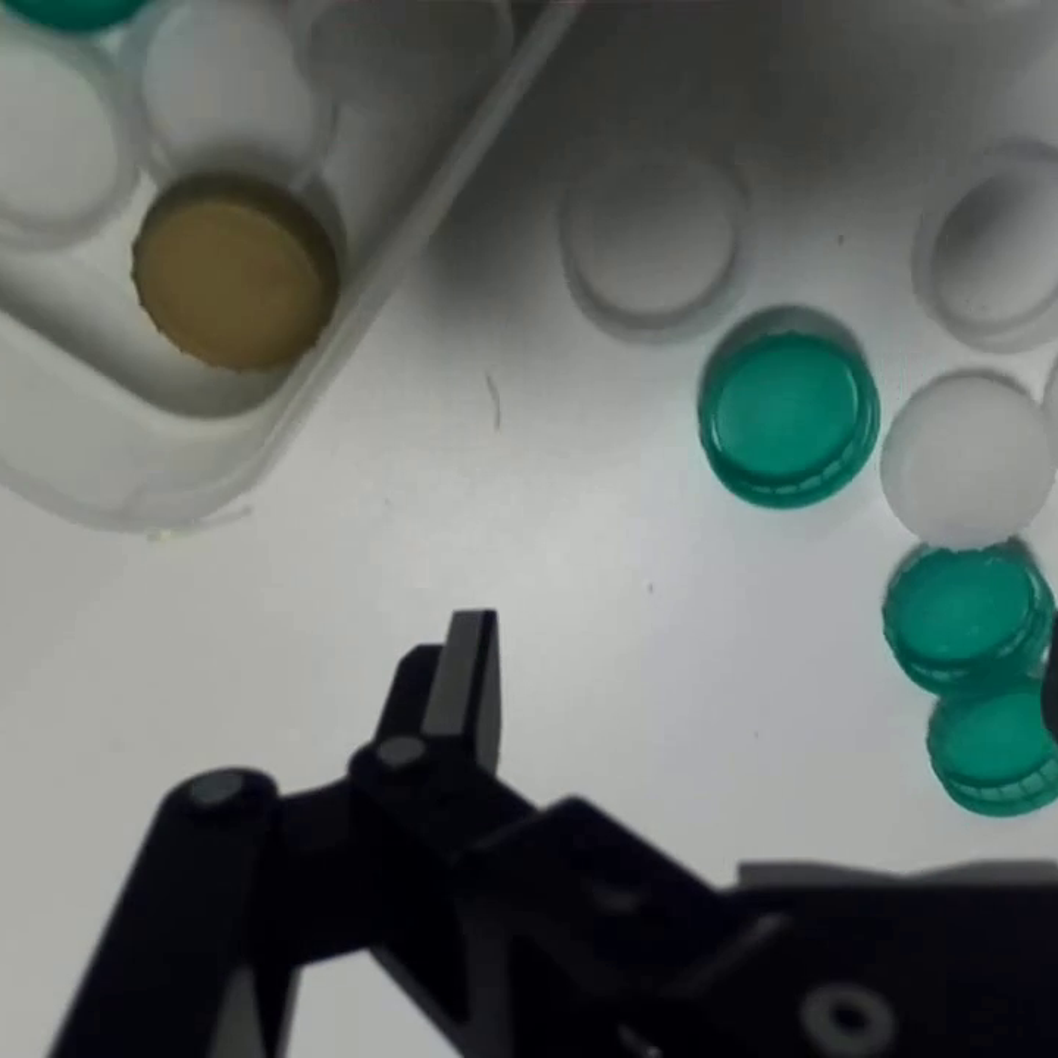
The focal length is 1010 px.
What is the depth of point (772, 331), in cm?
22.6
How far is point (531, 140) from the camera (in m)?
0.208
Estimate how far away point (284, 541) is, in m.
0.239
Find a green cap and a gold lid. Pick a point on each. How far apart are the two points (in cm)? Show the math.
Green cap: at (786, 398), depth ≈ 22.9 cm
Gold lid: at (237, 262), depth ≈ 19.5 cm
Difference across the image ≈ 11.6 cm
Depth difference = 22.9 - 19.5 = 3.4 cm
Total distance = sqrt(difference across the image^2 + depth difference^2) = sqrt(11.6^2 + 3.4^2) = 12.1 cm
